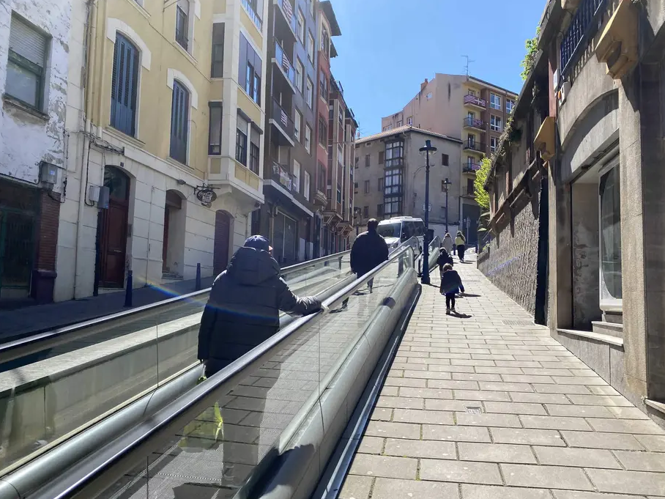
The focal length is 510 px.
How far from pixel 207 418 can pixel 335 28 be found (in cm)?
3957

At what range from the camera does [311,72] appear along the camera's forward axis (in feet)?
104

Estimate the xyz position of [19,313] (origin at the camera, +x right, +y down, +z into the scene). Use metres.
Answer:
(-6.02, 1.22, 9.82)

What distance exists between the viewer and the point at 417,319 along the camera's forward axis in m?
9.66

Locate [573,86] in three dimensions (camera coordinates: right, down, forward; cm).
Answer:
(338, -229, 709)

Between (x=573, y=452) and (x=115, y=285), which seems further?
(x=115, y=285)

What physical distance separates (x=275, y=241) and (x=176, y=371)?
20.9m

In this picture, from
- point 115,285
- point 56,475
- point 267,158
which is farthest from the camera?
point 267,158

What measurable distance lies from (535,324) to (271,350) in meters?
7.70

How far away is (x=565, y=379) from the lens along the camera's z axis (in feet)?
18.1

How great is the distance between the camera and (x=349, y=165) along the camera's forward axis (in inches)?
1813

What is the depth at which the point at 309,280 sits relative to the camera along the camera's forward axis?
1092 centimetres

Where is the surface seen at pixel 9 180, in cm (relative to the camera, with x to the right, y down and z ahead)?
(-649, -139, 1028)

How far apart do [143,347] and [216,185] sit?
1395cm

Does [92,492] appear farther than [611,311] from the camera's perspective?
No

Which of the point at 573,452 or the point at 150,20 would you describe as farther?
the point at 150,20

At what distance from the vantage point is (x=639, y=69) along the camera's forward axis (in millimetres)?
4715

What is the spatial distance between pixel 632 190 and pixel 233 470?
4.36 meters

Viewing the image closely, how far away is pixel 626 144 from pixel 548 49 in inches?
194

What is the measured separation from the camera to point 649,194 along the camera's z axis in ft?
14.7

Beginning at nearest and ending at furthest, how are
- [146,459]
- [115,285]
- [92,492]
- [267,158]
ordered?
[92,492], [146,459], [115,285], [267,158]

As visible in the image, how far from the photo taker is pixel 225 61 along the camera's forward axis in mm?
18721

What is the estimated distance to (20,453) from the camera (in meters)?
4.06
